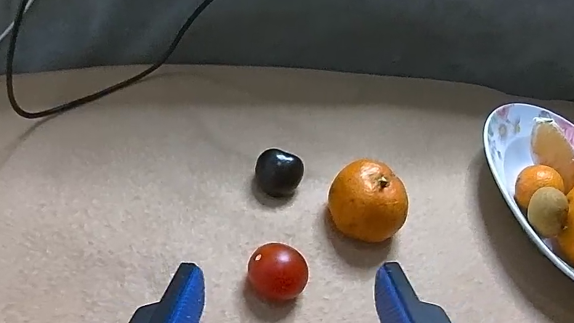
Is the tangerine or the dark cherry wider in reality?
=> The tangerine.
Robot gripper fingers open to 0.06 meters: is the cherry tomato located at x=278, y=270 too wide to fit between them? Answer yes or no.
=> No.
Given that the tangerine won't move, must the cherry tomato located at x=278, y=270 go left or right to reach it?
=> Right.
